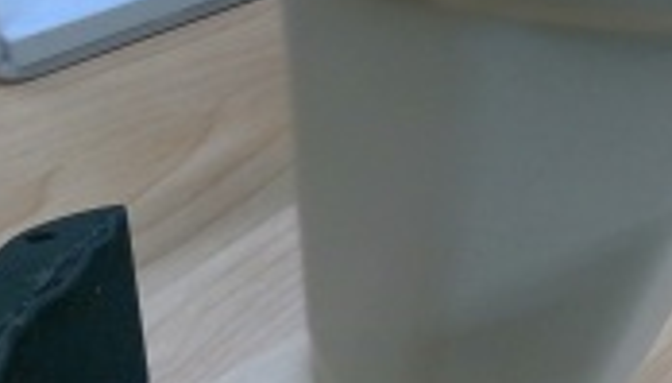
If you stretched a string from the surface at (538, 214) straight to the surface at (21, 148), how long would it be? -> 0.177 meters
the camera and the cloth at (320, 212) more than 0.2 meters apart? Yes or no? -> I don't see any cloth in this image.
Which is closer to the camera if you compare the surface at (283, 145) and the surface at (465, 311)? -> The surface at (465, 311)
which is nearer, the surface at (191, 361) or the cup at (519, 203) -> The cup at (519, 203)
